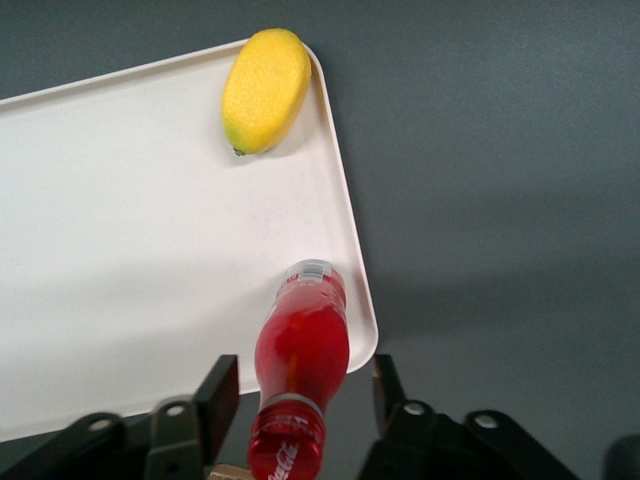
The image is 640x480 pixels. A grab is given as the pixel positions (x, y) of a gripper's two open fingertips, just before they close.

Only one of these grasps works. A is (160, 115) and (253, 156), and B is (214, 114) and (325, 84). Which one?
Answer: B

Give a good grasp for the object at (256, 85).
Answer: [[220, 81], [315, 120]]

